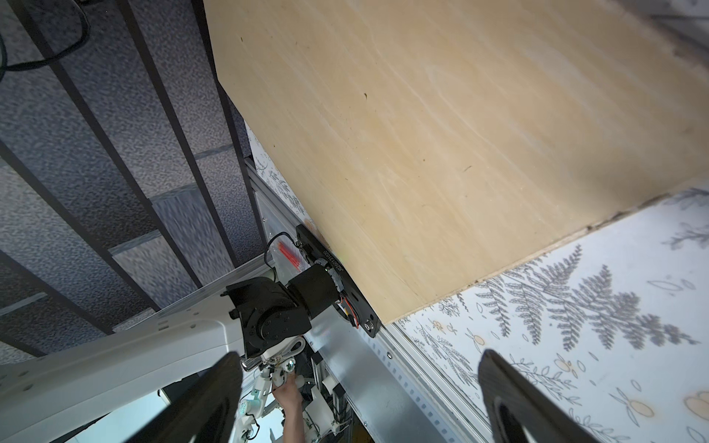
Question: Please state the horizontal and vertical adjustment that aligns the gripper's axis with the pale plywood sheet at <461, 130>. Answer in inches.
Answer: Go 2.2 in right and 2.7 in up.

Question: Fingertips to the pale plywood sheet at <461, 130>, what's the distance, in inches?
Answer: It's 4.8 in.

